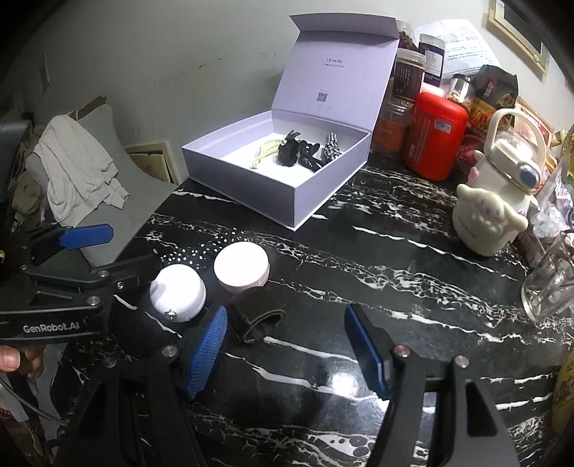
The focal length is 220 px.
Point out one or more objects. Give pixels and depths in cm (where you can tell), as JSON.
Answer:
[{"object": "white round case", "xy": [178, 293], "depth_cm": 16.3}, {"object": "pink round jar", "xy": [241, 266], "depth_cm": 19.6}, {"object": "glass mug", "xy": [549, 283]}, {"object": "white cloth", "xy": [75, 172]}, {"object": "black marble table", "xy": [412, 287], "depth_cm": 19.8}, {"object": "dark brown clip", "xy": [257, 316], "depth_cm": 14.3}]

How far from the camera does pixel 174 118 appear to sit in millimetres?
645

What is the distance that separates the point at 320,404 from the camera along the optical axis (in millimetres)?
136

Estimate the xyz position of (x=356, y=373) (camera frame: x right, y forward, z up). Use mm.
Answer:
(57, 151, -100)

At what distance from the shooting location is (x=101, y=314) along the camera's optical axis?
2.85 inches

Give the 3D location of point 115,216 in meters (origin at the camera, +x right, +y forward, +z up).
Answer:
(-0.644, 0.655, 0.121)

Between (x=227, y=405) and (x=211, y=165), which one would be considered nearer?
(x=227, y=405)

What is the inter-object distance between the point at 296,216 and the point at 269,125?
29.6 centimetres

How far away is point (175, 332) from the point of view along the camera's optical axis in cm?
17.4

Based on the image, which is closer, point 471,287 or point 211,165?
point 471,287

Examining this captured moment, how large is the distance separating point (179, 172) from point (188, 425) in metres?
0.987

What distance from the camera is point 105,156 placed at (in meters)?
0.594

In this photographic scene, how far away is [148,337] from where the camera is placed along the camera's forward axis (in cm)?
16.9

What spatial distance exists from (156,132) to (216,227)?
0.785m

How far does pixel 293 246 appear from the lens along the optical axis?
0.237 m

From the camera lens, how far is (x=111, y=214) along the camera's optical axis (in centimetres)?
63.9

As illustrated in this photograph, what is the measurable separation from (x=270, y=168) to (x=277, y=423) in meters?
0.334

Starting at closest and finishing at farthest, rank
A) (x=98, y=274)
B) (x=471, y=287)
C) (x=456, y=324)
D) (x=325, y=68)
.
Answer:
(x=98, y=274) < (x=456, y=324) < (x=471, y=287) < (x=325, y=68)
